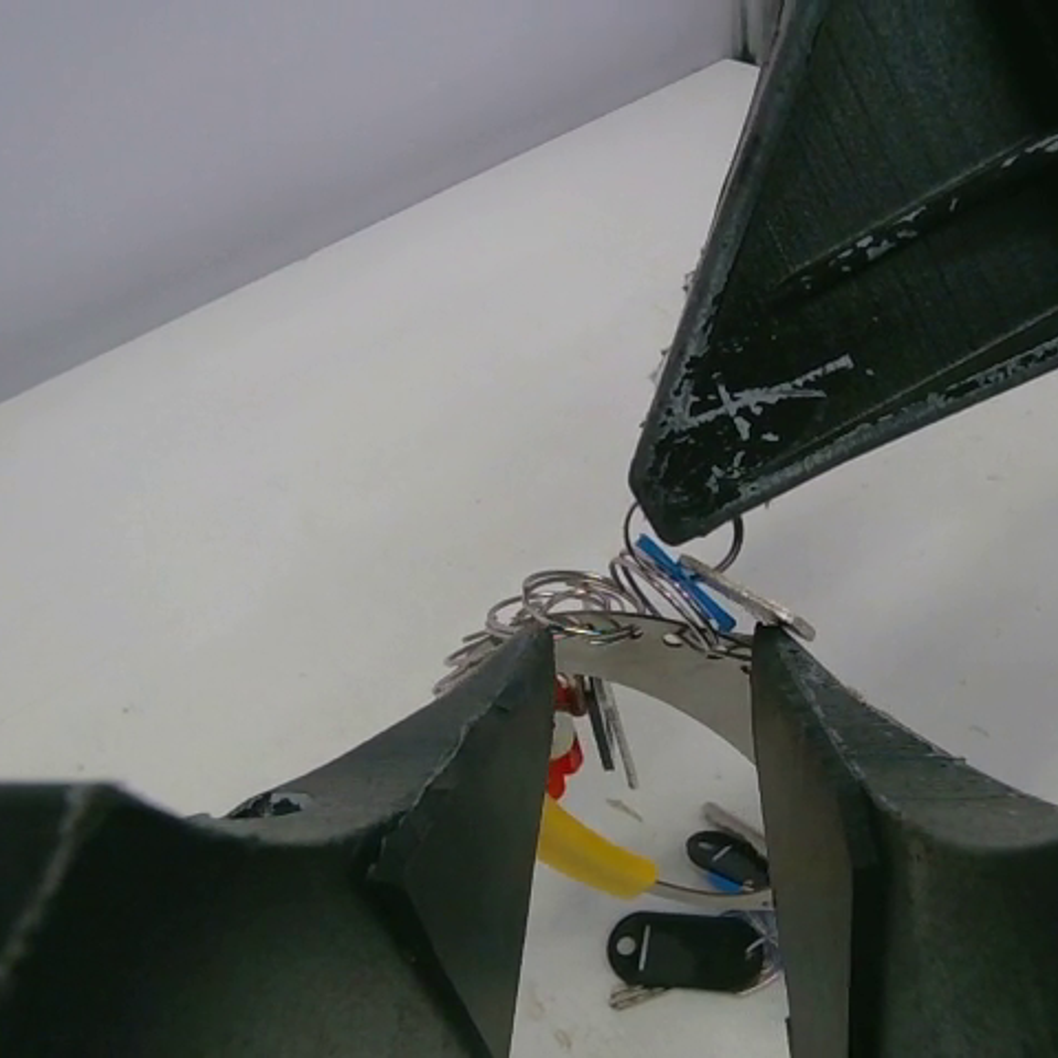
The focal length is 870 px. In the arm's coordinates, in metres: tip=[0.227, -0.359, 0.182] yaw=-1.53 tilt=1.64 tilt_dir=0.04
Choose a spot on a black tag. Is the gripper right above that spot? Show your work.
Black tag: at (706, 953)
Where the gripper would land: (665, 699)
Error right in the picture ≈ 0.000 m
Error up in the picture ≈ -0.001 m
Picture right, in the arm's axes = (cos(yaw), sin(yaw)) = (cos(-1.53), sin(-1.53)) = (0.041, -0.999)
Picture up, in the arm's axes = (-sin(yaw), cos(yaw)) = (0.999, 0.041)
Move = error right × picture right + error up × picture up = 0.000 × (0.041, -0.999) + (-0.001) × (0.999, 0.041) = (-0.001, 0.000) m
Target = tip + move = (0.227, -0.359) + (-0.001, 0.000) = (0.226, -0.359) m
Length of the move = √((-0.001)² + 0.000²) = 0.001 m
Lined up (within 0.02 m)? 0.001 < 0.02, so yes
